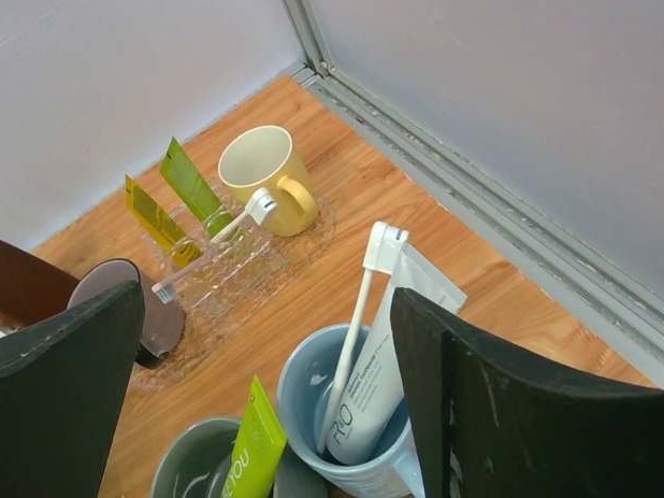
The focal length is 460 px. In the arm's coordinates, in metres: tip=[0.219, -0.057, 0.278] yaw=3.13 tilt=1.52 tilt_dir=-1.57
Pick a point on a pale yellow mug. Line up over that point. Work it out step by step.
Pale yellow mug: pixel (260, 164)
Spot straight below the gripper: (378, 423)
Gap right in the image: about -0.097 m
Gap up in the image: about 0.280 m
Image right, in the arm's axes = (cos(yaw), sin(yaw)) = (cos(3.13), sin(3.13)) = (-1.000, 0.012)
Image up, in the arm's axes = (-sin(yaw), cos(yaw)) = (-0.012, -1.000)
Move = gap right * image right + gap up * image up = -0.097 * (-1.000, 0.012) + 0.280 * (-0.012, -1.000) = (0.094, -0.281) m
Goal = tip + move = (0.219, -0.057) + (0.094, -0.281) = (0.313, -0.338) m
Distance to move = sqrt(0.094^2 + (-0.281)^2) = 0.296 m
Already lined up (within 0.02 m)? 0.296 >= 0.02, so no
